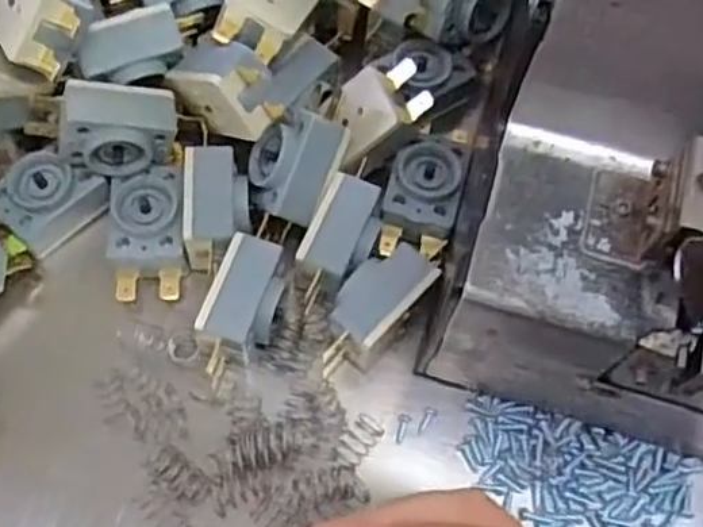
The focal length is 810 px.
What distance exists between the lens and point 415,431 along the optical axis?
27.0 cm

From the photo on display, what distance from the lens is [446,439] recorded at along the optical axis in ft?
0.881

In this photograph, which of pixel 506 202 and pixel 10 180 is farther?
pixel 10 180

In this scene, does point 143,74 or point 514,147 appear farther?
point 143,74

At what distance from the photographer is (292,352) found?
0.893 ft

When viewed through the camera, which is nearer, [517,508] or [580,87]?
[580,87]

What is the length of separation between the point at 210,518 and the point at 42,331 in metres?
0.090

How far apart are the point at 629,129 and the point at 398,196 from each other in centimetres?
8.9

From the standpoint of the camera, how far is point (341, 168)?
282mm

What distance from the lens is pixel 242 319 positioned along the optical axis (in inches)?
10.10

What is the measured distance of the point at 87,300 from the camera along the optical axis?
278 mm

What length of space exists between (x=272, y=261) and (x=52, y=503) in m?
0.104

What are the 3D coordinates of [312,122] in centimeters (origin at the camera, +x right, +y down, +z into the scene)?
(-1.3, -4.7, 26.9)

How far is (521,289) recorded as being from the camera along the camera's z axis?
207 mm

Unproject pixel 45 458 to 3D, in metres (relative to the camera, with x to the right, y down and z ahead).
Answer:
(-0.099, 0.064, 0.259)

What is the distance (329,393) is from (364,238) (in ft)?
0.175

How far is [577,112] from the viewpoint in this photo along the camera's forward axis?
22.3cm

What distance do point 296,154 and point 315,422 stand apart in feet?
0.292

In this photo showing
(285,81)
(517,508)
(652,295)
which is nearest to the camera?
(652,295)

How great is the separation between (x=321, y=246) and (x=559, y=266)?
0.087 m

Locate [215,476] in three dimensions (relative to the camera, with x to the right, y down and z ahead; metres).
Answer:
(-0.043, 0.067, 0.254)

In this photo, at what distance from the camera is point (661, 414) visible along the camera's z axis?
272 mm

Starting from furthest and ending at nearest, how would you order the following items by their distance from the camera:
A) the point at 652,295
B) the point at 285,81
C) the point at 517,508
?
1. the point at 285,81
2. the point at 517,508
3. the point at 652,295
